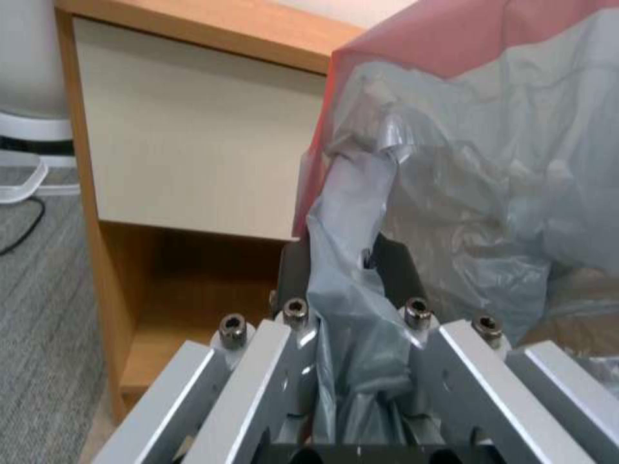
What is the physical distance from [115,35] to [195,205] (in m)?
0.13

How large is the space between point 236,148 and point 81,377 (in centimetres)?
42.1

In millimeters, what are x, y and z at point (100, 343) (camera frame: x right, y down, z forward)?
(-366, 145, 546)

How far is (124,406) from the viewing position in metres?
0.45

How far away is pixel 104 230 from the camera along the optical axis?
34.2 centimetres

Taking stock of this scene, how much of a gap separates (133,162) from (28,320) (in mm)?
433

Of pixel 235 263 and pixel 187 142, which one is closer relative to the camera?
pixel 187 142

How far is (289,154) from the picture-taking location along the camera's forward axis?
1.065 ft

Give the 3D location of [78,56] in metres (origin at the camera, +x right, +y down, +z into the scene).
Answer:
(-0.192, -0.110, 0.259)

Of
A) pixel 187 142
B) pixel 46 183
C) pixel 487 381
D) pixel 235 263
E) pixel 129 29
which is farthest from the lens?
pixel 46 183

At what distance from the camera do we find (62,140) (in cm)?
85.3

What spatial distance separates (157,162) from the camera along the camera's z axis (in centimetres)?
30.8

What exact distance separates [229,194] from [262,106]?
0.08 meters

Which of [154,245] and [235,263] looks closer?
[154,245]

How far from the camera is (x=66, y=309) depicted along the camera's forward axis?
22.65 inches

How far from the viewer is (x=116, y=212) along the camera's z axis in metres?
0.32

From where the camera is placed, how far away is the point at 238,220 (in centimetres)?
34.9

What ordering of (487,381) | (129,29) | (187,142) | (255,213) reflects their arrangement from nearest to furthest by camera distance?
(487,381)
(129,29)
(187,142)
(255,213)

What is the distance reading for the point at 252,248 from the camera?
27.73 inches

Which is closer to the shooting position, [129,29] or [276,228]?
[129,29]

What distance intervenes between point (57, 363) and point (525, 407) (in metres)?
0.65

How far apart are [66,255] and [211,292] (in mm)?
347

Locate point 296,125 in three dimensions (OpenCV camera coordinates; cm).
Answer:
(-1.3, -7.9, 31.2)
